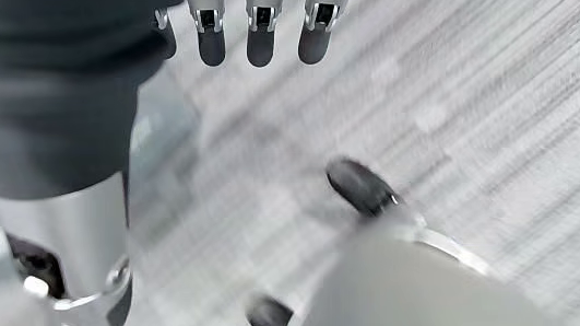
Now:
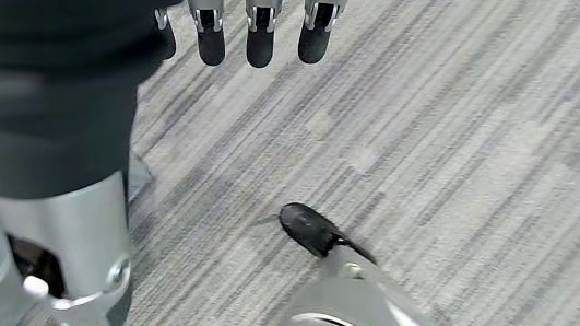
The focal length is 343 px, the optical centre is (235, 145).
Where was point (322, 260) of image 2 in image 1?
[370, 219]
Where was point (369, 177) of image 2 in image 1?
[435, 138]
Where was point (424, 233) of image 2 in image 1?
[489, 204]
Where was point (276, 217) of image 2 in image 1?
[324, 170]
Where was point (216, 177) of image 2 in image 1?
[265, 123]
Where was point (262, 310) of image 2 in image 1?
[299, 259]
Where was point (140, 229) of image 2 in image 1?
[182, 164]
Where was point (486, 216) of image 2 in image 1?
[565, 192]
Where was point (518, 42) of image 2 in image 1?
out of view
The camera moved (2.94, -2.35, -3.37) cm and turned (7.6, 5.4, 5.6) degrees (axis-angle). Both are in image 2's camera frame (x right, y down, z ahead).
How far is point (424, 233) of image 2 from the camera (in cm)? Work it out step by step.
In image 1: (489, 204)
Lens distortion: small
Without the rotation = (489, 204) rotated by (-7.6, -5.4, -5.6) degrees = (454, 224)
Shift in x = 454 - 424 = 30 px
Pixels from centre = 454 - 235 = 219 px
Depth = (focal length * move right - pixels from centre * move ahead) / shift = (343 * 2.94 - 219 * (-3.37)) / 30 = (1008.42 - (-738.03)) / 30 = 1746.45 / 30 = 58.2 cm
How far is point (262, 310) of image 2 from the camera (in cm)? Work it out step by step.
In image 1: (299, 259)
Lens distortion: small
Without the rotation = (299, 259) rotated by (-7.6, -5.4, -5.6) degrees = (282, 304)
Shift in x = 282 - 262 = 20 px
Pixels from centre = 282 - 235 = 47 px
Depth = (focal length * move right - pixels from centre * move ahead) / shift = (343 * 2.94 - 47 * (-3.37)) / 20 = (1008.42 - (-158.39)) / 20 = 1166.81 / 20 = 58.3 cm
